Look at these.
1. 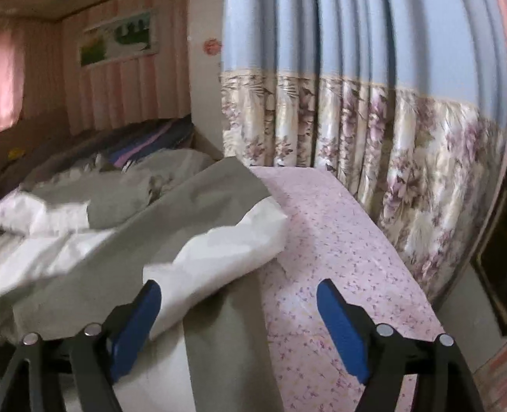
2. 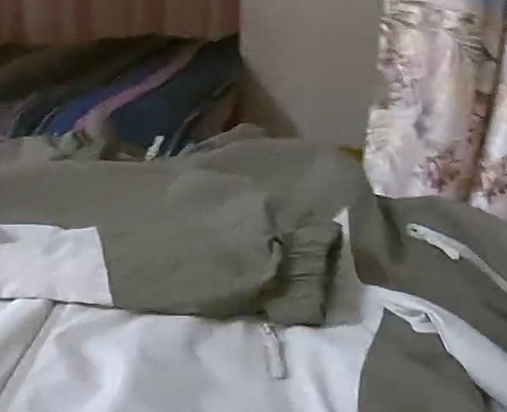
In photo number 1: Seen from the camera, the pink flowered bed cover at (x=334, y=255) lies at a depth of 0.284 metres.
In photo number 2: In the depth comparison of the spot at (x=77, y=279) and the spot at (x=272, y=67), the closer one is the spot at (x=77, y=279).
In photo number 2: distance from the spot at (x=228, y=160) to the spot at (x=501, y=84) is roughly 0.323 metres
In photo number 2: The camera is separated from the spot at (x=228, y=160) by 0.440 metres.
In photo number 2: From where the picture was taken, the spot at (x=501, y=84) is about 0.488 metres away.
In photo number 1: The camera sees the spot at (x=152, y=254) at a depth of 0.236 metres.
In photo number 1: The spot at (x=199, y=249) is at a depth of 0.220 metres.
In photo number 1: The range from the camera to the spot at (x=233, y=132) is 0.609 metres.
